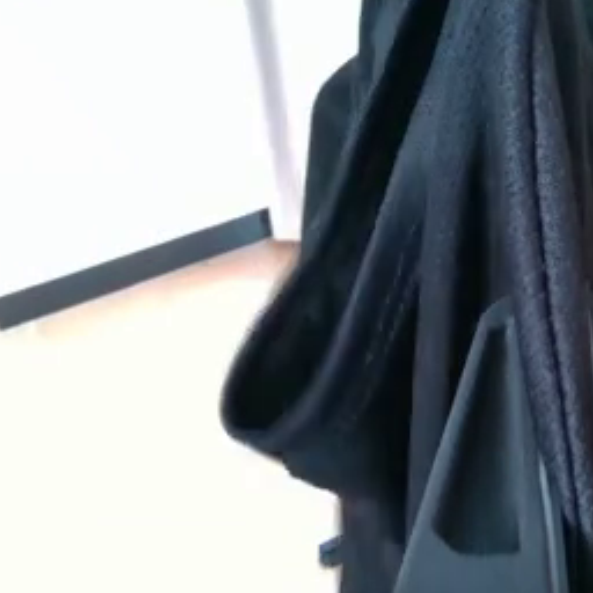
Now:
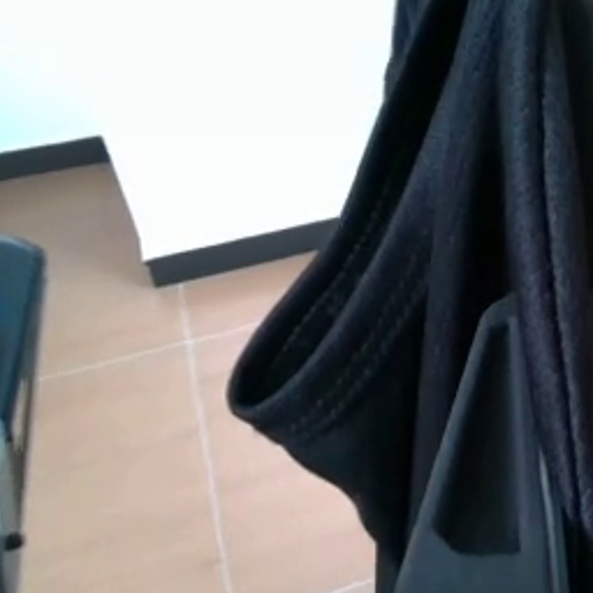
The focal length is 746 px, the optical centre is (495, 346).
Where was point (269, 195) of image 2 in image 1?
[116, 216]
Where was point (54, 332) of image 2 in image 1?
out of view
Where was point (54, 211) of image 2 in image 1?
out of view
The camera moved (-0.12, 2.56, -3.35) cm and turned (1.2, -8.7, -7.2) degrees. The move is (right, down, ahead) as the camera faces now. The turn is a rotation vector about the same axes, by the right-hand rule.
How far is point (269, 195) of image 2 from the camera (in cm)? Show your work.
Match in image 1: (116, 216)
Lens distortion: small
With the camera's turn undone = (116, 216) rotated by (-1.2, 8.7, 7.2) degrees = (267, 203)
Parallax in y = 203 − 195 = 8 px, too small to triangulate
Depth ≈ 194.6 cm
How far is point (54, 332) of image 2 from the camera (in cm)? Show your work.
Match in image 1: out of view, so can't triangulate
Depth ≈ 179.8 cm
